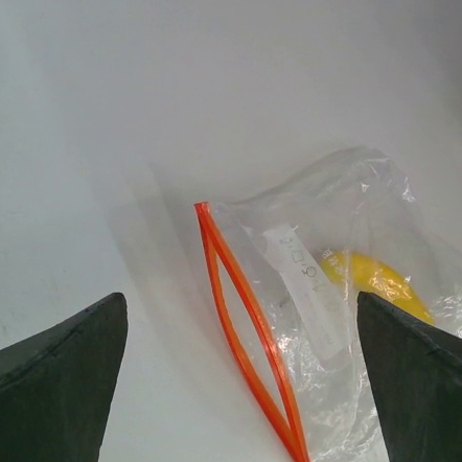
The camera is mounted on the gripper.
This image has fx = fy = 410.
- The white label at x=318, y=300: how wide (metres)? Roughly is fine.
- 0.03 metres
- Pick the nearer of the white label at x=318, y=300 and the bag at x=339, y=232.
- the white label
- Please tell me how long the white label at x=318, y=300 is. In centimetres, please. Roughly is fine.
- 11 centimetres
